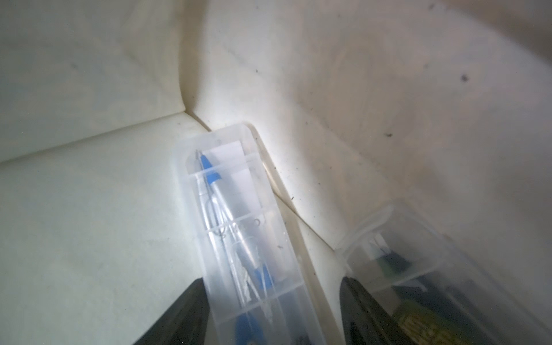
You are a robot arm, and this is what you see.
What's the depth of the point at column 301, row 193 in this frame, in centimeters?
11.4 cm

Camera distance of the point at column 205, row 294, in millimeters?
87 mm

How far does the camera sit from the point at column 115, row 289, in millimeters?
90 mm

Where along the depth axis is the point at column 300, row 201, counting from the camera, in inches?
4.6 in

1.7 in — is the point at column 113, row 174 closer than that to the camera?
No

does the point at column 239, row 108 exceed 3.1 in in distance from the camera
Yes

